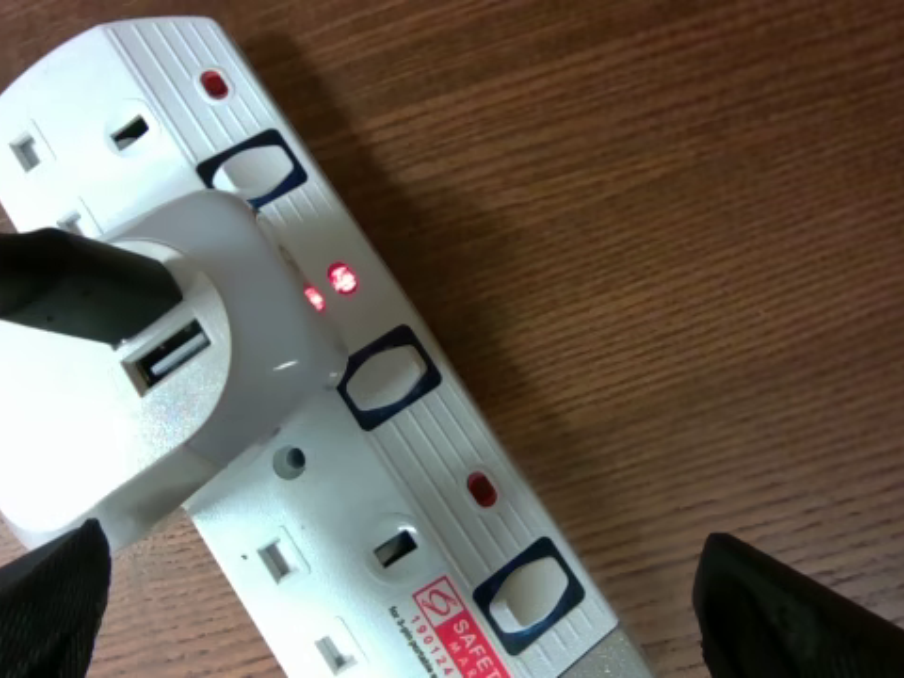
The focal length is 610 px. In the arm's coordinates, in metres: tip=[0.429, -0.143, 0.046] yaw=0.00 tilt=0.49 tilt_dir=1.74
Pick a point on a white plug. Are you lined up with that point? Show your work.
White plug: pixel (89, 424)
Spot straight below the gripper: (416, 514)
Gap right in the picture ≈ -0.053 m
Gap up in the picture ≈ 0.020 m
Picture right, in the arm's axes = (cos(yaw), sin(yaw)) = (cos(0.00), sin(0.00)) = (1.000, 0.000)
Picture up, in the arm's axes = (-sin(yaw), cos(yaw)) = (0.000, 1.000)
Move = gap right × picture right + gap up × picture up = -0.053 × (1.000, 0.000) + 0.020 × (0.000, 1.000) = (-0.053, 0.020) m
New position = tip + move = (0.429, -0.143) + (-0.053, 0.020) = (0.376, -0.123) m
Length of the move = √((-0.053)² + 0.020²) = 0.057 m
Lined up (within 0.02 m)? 0.057 ≥ 0.02, so no
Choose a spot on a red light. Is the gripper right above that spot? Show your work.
Red light: pixel (338, 283)
Spot straight below the gripper: (416, 514)
Gap right in the picture ≈ -0.017 m
Gap up in the picture ≈ 0.048 m
Picture right, in the arm's axes = (cos(yaw), sin(yaw)) = (cos(0.00), sin(0.00)) = (1.000, 0.000)
Picture up, in the arm's axes = (-sin(yaw), cos(yaw)) = (0.000, 1.000)
Move = gap right × picture right + gap up × picture up = -0.017 × (1.000, 0.000) + 0.048 × (0.000, 1.000) = (-0.017, 0.048) m
New position = tip + move = (0.429, -0.143) + (-0.017, 0.048) = (0.412, -0.095) m
Length of the move = √((-0.017)² + 0.048²) = 0.051 m
Lined up (within 0.02 m)? 0.051 ≥ 0.02, so no
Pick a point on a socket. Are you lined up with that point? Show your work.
Socket: pixel (428, 434)
Spot straight below the gripper: (416, 514)
Gap right in the picture ≈ 0.003 m
Gap up in the picture ≈ 0.016 m
Picture right, in the arm's axes = (cos(yaw), sin(yaw)) = (cos(0.00), sin(0.00)) = (1.000, 0.000)
Picture up, in the arm's axes = (-sin(yaw), cos(yaw)) = (0.000, 1.000)
Move = gap right × picture right + gap up × picture up = 0.003 × (1.000, 0.000) + 0.016 × (0.000, 1.000) = (0.003, 0.016) m
New position = tip + move = (0.429, -0.143) + (0.003, 0.016) = (0.432, -0.127) m
Length of the move = √(0.003² + 0.016²) = 0.016 m
Lined up (within 0.02 m)? 0.016 < 0.02, so yes
